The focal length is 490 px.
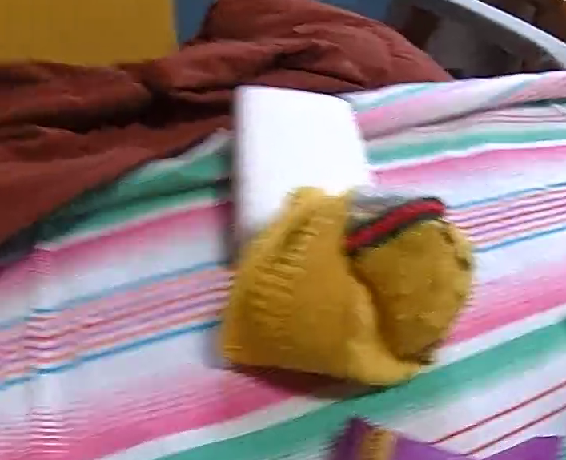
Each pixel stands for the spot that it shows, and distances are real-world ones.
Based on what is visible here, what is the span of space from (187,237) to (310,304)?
9.2cm

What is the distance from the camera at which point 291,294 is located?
0.443 ft

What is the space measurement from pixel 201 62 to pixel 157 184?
0.251 feet

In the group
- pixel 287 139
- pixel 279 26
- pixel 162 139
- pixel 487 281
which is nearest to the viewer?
pixel 487 281

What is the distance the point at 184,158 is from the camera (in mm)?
233

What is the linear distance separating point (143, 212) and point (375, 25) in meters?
0.411

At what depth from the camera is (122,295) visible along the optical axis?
184 millimetres

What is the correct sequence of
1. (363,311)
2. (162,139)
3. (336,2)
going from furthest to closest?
(336,2) → (162,139) → (363,311)

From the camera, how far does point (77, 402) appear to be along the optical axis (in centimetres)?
14.6

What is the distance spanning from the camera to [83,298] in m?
0.184

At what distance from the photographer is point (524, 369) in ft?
0.493

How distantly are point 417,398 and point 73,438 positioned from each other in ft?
0.368

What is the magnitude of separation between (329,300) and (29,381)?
111 millimetres

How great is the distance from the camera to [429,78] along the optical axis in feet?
1.592

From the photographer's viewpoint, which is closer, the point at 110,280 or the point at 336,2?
the point at 110,280

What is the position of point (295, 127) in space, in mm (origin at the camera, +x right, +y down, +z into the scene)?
(4, -46, 217)

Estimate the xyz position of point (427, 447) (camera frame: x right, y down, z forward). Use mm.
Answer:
(33, 50, 103)

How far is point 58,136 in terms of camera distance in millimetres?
227

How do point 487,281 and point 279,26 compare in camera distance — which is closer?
point 487,281

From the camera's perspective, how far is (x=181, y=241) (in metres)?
0.208

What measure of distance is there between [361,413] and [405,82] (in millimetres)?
395

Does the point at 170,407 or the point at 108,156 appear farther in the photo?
the point at 108,156

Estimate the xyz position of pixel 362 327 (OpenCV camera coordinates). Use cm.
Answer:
(2.2, 2.7, 13.1)
